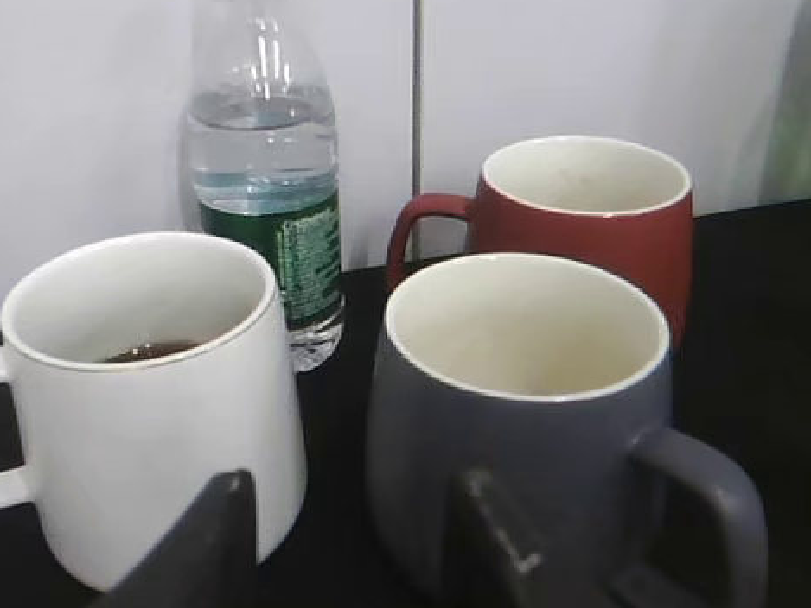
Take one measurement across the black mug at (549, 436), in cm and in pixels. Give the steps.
Physical size ≈ 9.5 cm
Endpoints: (373, 401), (746, 476)
Apparent size = √((746 − 373)² + (476 − 401)²) = 380 px
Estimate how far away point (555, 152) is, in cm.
35.7
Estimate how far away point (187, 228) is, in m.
0.398
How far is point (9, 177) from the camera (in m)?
0.363
